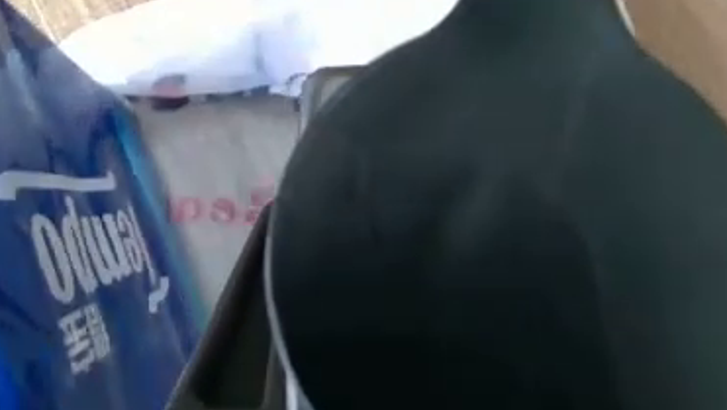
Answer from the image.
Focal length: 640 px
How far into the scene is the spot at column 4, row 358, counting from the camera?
Roughly 10.7 centimeters.
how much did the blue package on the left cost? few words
Can't tell, no price visible
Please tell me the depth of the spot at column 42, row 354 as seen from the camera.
Looks like 11.7 centimeters.
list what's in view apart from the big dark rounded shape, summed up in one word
Packaging
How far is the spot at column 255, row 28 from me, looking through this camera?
Maybe 25.6 centimeters.
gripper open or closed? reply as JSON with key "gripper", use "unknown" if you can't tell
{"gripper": "unknown"}
